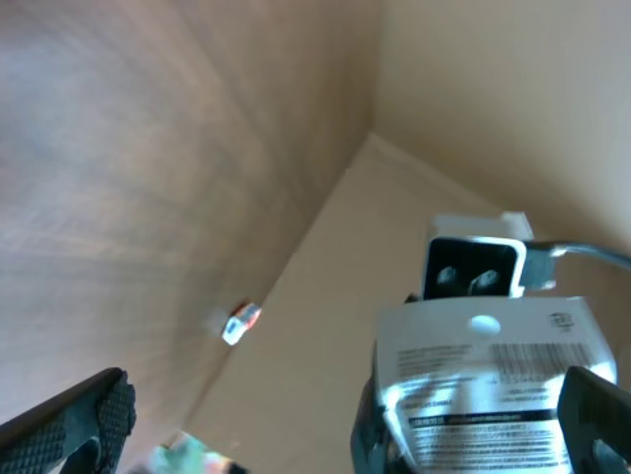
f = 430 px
(1) Checking alignment with the barcode: does the arm go left or right?
Solution: Right
(2) Does the TCP fall short of the barcode after 0.62 in along its heading? Write 1 for yes and 0 for no.
Solution: 1
